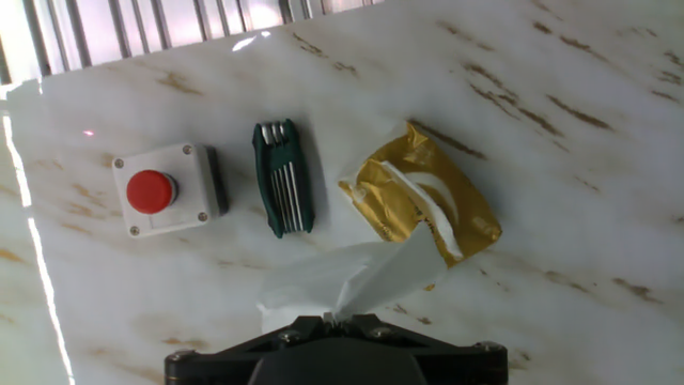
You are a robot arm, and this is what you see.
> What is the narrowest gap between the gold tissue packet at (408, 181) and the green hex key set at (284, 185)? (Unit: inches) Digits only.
1
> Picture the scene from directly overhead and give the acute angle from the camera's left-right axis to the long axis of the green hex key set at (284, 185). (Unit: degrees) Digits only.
82
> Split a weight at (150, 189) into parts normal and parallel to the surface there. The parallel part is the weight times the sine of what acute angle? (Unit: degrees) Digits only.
1
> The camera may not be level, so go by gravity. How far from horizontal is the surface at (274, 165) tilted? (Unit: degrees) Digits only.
8
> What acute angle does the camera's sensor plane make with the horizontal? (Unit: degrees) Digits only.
4
